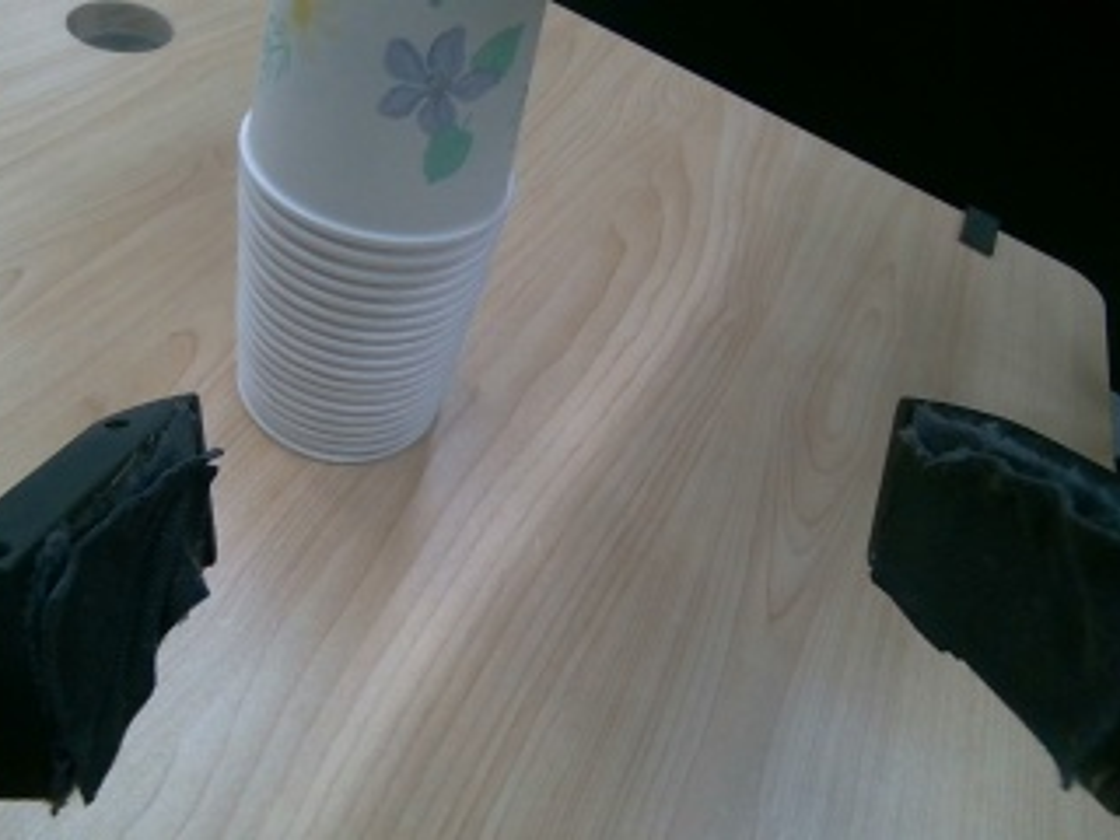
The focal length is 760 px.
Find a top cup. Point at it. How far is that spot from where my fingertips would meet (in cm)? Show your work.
Where the fingertips would meet: pixel (534, 463), depth ≈ 11.2 cm
Top cup: pixel (390, 96), depth ≈ 15.5 cm
Forward = object depth - fingertip depth = 15.5 - 11.2 = 4.3 cm
Right of the fingertips ≈ -2.5 cm
Down from the fingertips ≈ -7.2 cm
Distance = sqrt(forward^2 + right^2 + down^2) = sqrt(4.3^2 + (-2.5)^2 + (-7.2)^2) = 8.8 cm
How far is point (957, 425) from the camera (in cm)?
8.0
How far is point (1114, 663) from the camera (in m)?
0.064
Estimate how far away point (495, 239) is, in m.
0.204
